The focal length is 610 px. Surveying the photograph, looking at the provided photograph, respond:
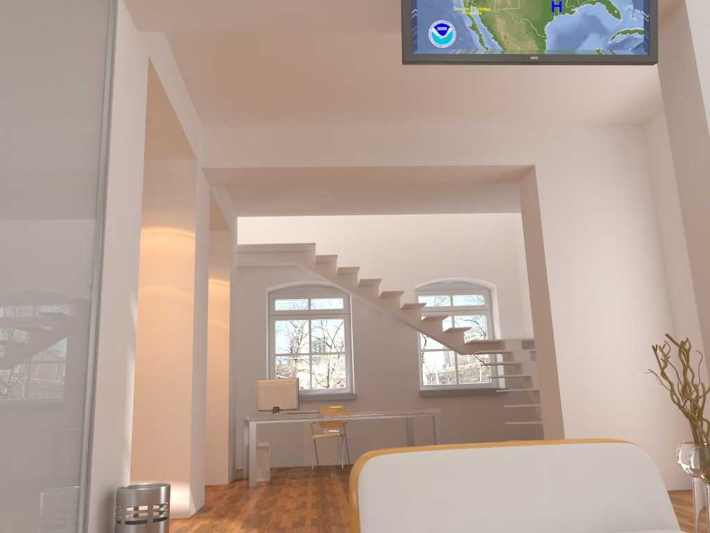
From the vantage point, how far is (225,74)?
487cm

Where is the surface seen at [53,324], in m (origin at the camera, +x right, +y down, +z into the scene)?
(-1.18, 0.23, 2.41)

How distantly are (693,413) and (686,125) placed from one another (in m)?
1.61

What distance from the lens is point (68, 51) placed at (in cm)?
262

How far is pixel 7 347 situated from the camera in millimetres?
2048

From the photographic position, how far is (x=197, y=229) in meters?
5.44

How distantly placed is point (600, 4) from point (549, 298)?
114 inches

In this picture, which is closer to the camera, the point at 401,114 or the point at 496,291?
the point at 401,114

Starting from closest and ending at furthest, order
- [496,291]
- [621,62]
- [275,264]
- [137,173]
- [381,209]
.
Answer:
[621,62] < [137,173] < [381,209] < [275,264] < [496,291]

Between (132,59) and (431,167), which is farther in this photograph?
(431,167)

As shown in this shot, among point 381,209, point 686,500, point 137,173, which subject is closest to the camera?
point 137,173

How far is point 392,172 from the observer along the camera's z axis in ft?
19.5

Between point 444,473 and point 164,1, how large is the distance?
9.58ft

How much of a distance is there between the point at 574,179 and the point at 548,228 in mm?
572

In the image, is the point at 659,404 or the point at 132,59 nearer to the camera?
the point at 132,59

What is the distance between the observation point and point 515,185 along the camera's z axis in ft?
24.9

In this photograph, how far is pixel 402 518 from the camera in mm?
1640

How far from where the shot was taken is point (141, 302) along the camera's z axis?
5150 millimetres

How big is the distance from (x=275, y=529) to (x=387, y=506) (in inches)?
113

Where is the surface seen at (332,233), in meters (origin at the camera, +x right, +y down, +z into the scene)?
(-0.36, -0.52, 9.71)

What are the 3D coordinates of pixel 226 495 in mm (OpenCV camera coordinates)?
(-1254, 2234, 5995)

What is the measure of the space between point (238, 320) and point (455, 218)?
3.77 m

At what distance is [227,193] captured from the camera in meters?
7.39
